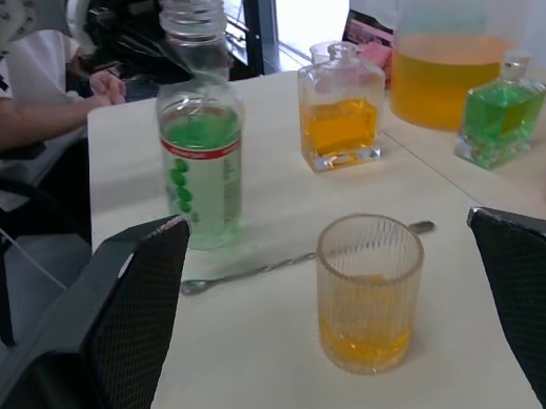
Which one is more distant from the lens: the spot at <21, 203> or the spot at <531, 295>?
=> the spot at <21, 203>
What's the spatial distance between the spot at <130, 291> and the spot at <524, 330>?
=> 7.4 cm
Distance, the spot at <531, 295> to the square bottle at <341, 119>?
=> 41.2 cm
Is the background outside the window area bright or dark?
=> It is very bright, almost washed out to white.
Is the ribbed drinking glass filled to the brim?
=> No, it only has some liquid in the lower part.
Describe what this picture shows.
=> A pale table holds a ribbed glass with orange-yellow liquid, a long twisted metal spoon, a plastic bottle with green on it, and glass bottles of orange and green liquid, with dark gripper fingers at the edges and a person sitting in the background.
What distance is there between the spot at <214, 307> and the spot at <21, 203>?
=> 87.8 cm
